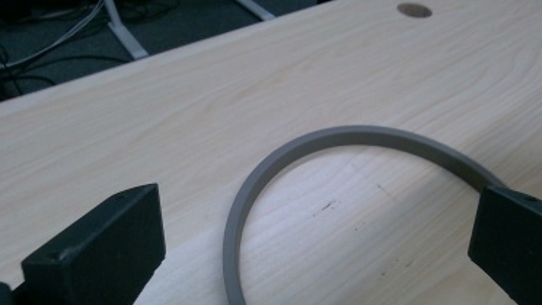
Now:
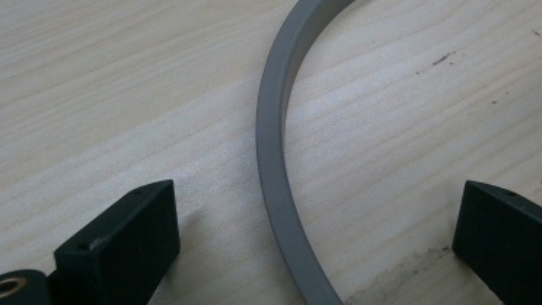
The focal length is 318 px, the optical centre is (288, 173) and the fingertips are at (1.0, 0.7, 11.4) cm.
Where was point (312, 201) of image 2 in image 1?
[255, 297]
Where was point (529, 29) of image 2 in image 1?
[375, 184]
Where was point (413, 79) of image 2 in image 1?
[311, 219]
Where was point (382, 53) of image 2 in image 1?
[294, 204]
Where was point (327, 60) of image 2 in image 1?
[263, 211]
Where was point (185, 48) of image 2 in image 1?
[178, 209]
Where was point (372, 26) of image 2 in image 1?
[288, 188]
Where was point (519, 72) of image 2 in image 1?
[369, 210]
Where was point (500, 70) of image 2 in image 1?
[359, 210]
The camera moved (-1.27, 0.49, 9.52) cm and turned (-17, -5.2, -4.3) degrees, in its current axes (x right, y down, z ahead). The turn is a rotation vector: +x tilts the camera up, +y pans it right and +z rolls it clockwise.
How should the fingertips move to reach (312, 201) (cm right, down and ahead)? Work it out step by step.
Match in image 1: (255, 297)
Lens distortion: small
Without the rotation = (255, 297) rotated by (17, 5.2, 4.3) degrees = (280, 195)
Disparity in x = 280 - 312 = -32 px
Pixels from centre = 280 - 288 = -8 px
Depth = (focal length * move right - pixels from centre * move ahead) / disparity = (318 * (-1.27) - (-8) * 9.52) / (-32) = (-403.86 - (-76.16)) / (-32) = -327.7 / (-32) = 10.2 cm
Right of the camera = (x - centre x) * depth / focal length = (312 - 288) * 10.2 / 318 = 0.8 cm
Down from the camera = (y - centre y) * depth / focal length = (201 - 173) * 10.2 / 318 = 0.9 cm
From the fingertips = (right, down, depth) - fingertips = (0.8, 0.9, 10.2) - (1.0, 0.7, 11.4) = (-0.2, 0.2, -1.2) cm
Between the fingers? yes
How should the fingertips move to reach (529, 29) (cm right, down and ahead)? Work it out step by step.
Match in image 1: (375, 184)
Lens distortion: small
Without the rotation = (375, 184) rotated by (17, 5.2, 4.3) degrees = (413, 95)
Disparity in x = 413 - 529 = -116 px
Pixels from centre = 413 - 288 = 125 px
Depth = (focal length * move right - pixels from centre * move ahead) / disparity = (318 * (-1.27) - 125 * 9.52) / (-116) = (-403.86 - 1190) / (-116) = -1593.86 / (-116) = 13.7 cm
Right of the camera ≈ 10.5 cm
Down from the camera ≈ -6.3 cm
From the fingertips = (right, down, depth) - fingertips = (10.5, -6.3, 13.7) - (1.0, 0.7, 11.4) = (9.5, -7.0, 2.3) cm
Between the fingers? no
